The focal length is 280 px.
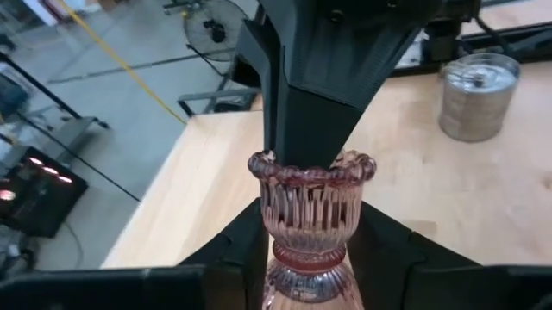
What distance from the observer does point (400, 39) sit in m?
0.091

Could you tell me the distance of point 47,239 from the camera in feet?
6.264

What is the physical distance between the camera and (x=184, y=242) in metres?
0.263

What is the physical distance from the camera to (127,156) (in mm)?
2216

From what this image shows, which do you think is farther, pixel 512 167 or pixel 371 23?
pixel 512 167

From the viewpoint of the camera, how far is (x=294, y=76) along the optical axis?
8.7cm

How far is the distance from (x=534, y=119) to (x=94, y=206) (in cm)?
231.7

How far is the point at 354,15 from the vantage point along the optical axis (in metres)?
0.088

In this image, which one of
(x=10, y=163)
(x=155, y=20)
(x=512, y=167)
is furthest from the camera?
(x=155, y=20)

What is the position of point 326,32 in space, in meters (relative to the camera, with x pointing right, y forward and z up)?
(0.015, 0.086, 0.039)

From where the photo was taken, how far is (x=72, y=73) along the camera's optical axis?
3.879 meters

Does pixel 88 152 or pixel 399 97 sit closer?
pixel 399 97

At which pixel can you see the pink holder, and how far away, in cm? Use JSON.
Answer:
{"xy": [312, 220], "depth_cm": 7.9}

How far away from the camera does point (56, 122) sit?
2.887m

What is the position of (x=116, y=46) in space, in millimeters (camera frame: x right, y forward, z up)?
(-2346, 4025, 1627)

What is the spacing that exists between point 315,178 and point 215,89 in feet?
7.980

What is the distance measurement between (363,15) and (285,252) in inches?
3.10

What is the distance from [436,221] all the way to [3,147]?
3539 mm
